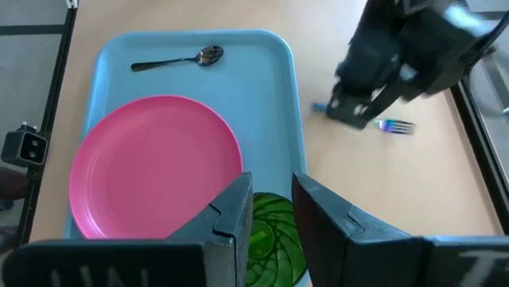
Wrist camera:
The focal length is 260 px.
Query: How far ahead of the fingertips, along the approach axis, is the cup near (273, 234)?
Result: Approximately 20.8 cm.
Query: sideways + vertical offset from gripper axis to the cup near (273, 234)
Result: Right 2.0 cm / down 19.9 cm.
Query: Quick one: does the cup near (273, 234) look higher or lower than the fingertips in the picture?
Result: Lower.
